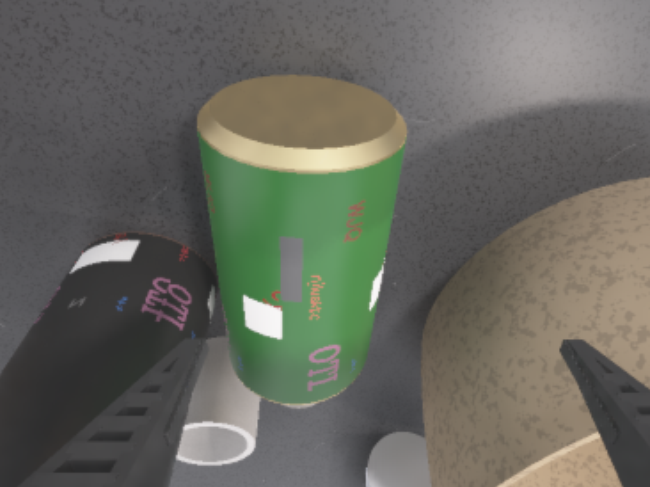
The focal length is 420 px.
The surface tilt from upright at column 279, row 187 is 79 deg.
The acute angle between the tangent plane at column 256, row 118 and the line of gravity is 0 deg.
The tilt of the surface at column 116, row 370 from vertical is 0 deg.
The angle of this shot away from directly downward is 41 deg.
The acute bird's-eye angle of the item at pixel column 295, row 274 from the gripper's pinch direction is 86 deg.
